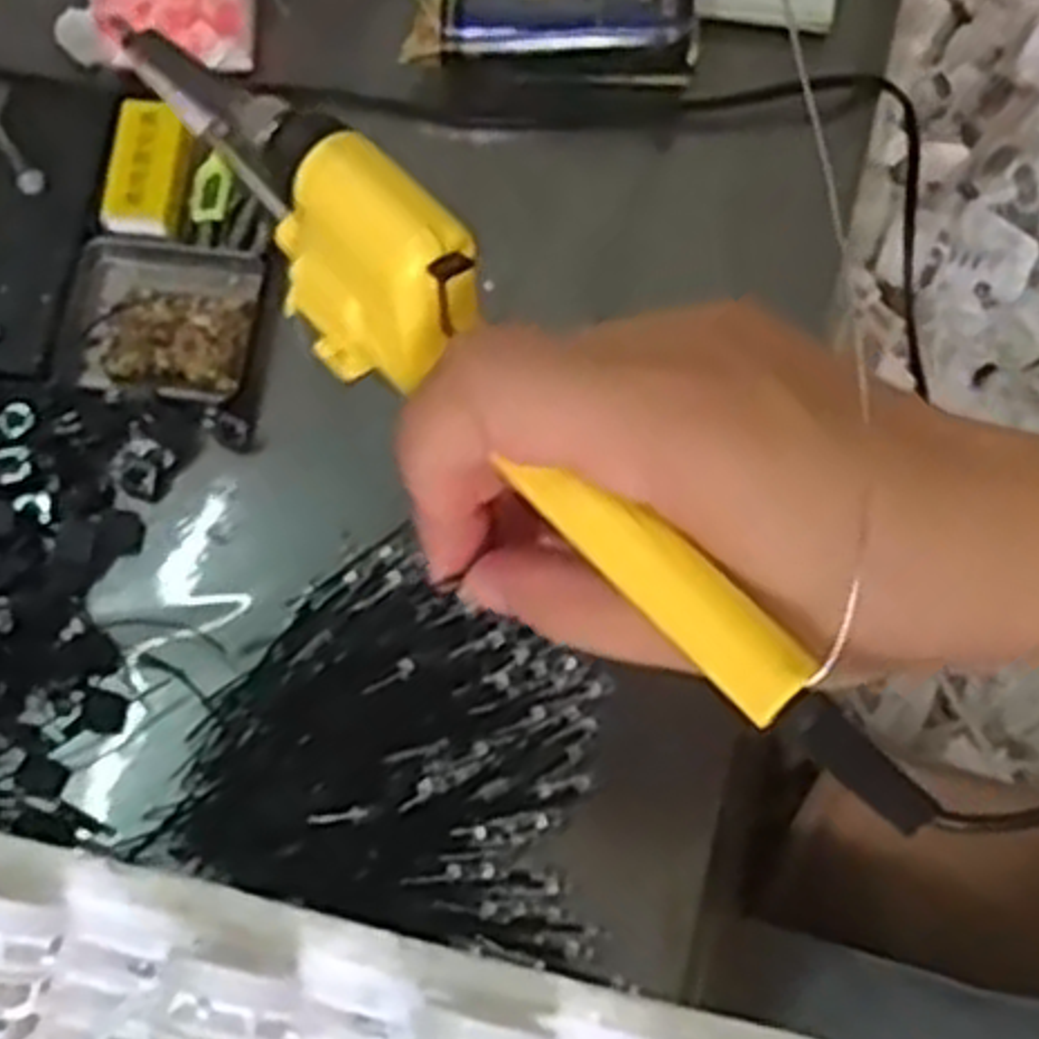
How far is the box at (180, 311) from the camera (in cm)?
46.4
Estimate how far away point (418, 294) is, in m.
0.268
